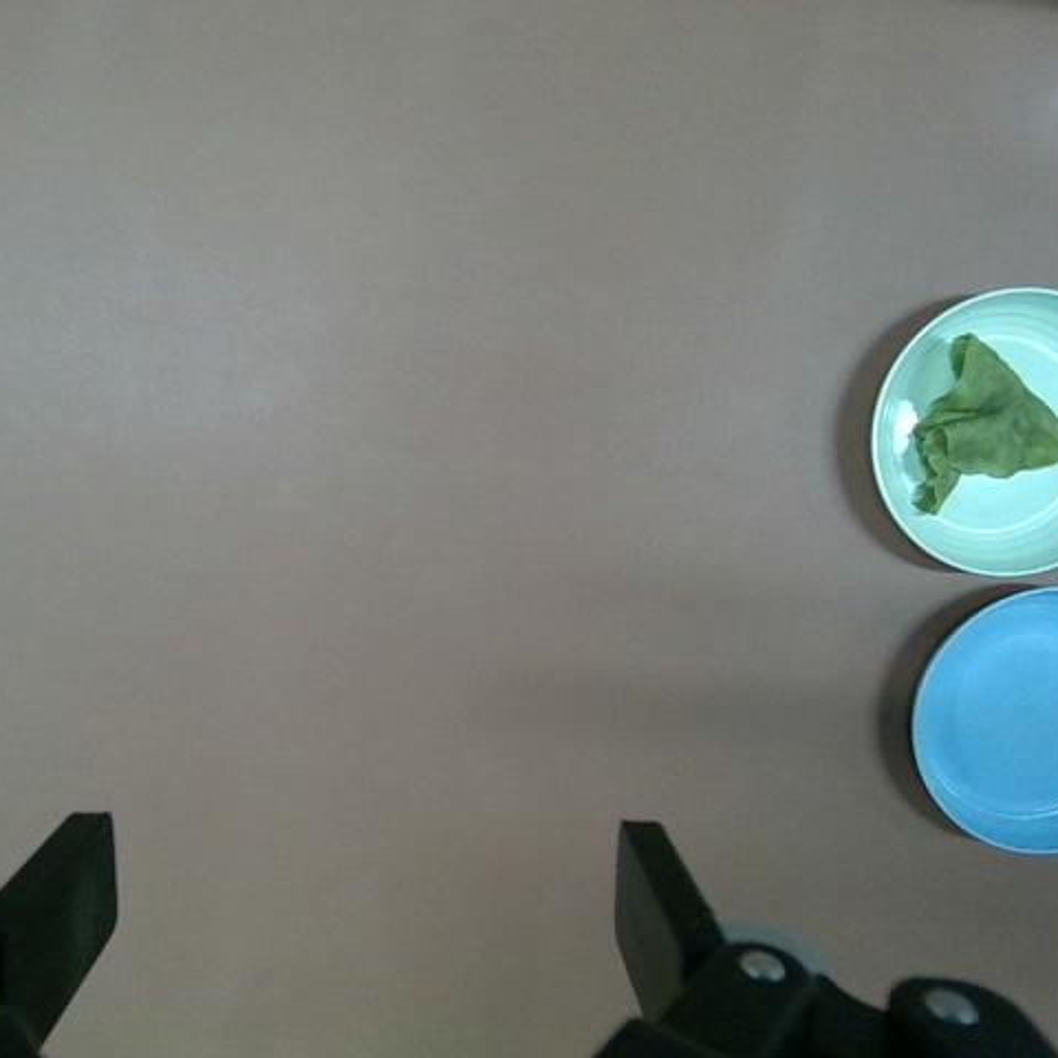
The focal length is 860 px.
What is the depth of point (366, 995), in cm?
65.7
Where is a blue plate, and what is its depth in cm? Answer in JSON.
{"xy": [1019, 688], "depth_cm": 62.3}
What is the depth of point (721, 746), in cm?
63.6
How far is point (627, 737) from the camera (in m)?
0.636
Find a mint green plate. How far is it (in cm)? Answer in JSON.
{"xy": [1023, 523], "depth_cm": 61.0}
